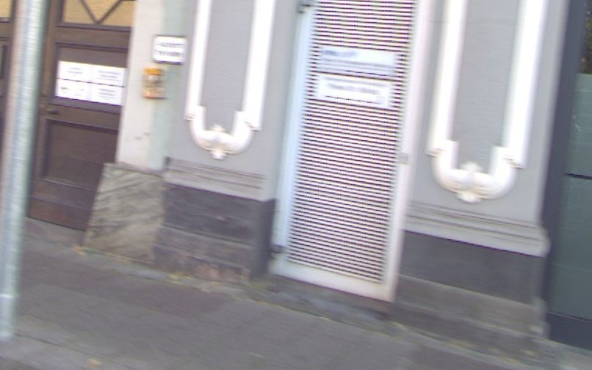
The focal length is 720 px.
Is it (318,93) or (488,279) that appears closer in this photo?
(488,279)

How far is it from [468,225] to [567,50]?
1243 millimetres

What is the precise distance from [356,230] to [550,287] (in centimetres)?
127

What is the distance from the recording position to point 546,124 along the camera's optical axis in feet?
15.1

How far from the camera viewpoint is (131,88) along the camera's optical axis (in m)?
5.72

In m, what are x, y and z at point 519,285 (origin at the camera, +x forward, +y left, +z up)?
(4.61, -1.32, -0.57)

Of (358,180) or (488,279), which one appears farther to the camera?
(358,180)

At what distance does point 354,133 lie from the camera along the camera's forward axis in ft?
17.1

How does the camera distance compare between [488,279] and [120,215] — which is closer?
[488,279]

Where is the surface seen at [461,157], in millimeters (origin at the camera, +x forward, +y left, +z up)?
(4691, -1017, 175)

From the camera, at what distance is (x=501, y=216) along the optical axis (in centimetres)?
471

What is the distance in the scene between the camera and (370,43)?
518cm

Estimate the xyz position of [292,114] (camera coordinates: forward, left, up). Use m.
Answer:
(5.44, 0.03, 0.51)

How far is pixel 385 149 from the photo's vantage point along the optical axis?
516 cm

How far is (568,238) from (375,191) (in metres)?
1.23

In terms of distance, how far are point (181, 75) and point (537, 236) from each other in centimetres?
270

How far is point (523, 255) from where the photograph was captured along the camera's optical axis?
463 cm

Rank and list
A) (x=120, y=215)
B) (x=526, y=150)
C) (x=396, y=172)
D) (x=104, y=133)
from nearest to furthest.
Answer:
(x=526, y=150) < (x=396, y=172) < (x=120, y=215) < (x=104, y=133)

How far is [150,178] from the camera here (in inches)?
219

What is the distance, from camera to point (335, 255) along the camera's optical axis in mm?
5334

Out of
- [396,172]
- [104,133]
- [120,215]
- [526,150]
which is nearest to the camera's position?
[526,150]

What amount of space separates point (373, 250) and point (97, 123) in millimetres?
2606

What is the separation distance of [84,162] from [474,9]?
11.4 ft
